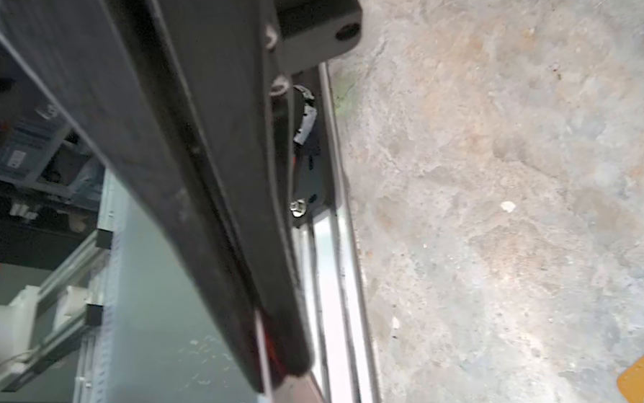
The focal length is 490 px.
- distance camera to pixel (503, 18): 0.337 m
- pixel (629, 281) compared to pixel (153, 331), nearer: pixel (629, 281)
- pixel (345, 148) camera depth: 0.435 m
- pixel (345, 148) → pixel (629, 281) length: 0.250 m
